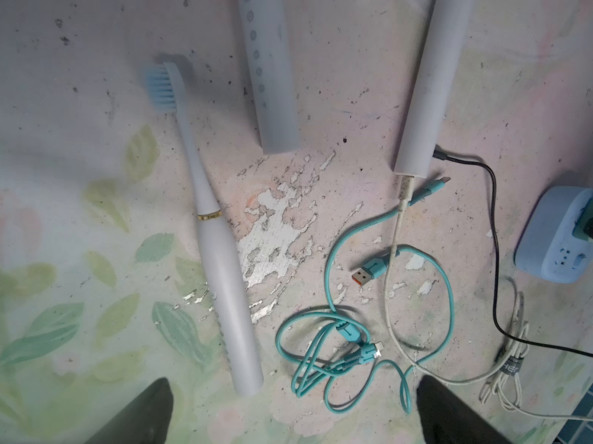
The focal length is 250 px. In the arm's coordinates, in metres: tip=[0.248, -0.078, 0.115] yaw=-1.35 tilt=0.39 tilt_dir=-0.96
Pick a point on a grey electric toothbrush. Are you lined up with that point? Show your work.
Grey electric toothbrush: pixel (428, 97)
Where the gripper would land: (245, 267)
Error right in the picture ≈ 0.130 m
Error up in the picture ≈ 0.110 m
Picture right, in the arm's axes = (cos(yaw), sin(yaw)) = (cos(-1.35), sin(-1.35)) = (0.219, -0.976)
Picture up, in the arm's axes = (-sin(yaw), cos(yaw)) = (0.976, 0.219)
Move = error right * picture right + error up * picture up = 0.130 * (0.219, -0.976) + 0.110 * (0.976, 0.219) = (0.136, -0.103) m
Goal = tip + move = (0.248, -0.078) + (0.136, -0.103) = (0.384, -0.181) m
Distance to move = sqrt(0.136^2 + (-0.103)^2) = 0.171 m
Lined up (within 0.02 m)? 0.171 >= 0.02, so no
